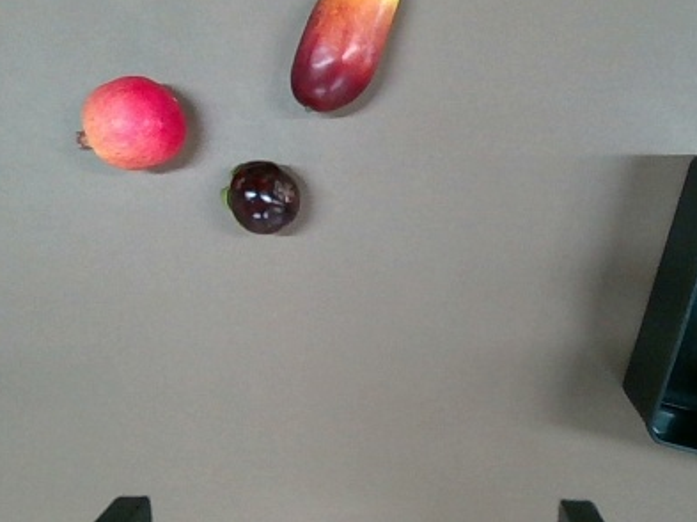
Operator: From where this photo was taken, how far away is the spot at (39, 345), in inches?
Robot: 25.6
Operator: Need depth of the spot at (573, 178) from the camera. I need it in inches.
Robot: 23.1
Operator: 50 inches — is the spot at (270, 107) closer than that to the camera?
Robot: yep
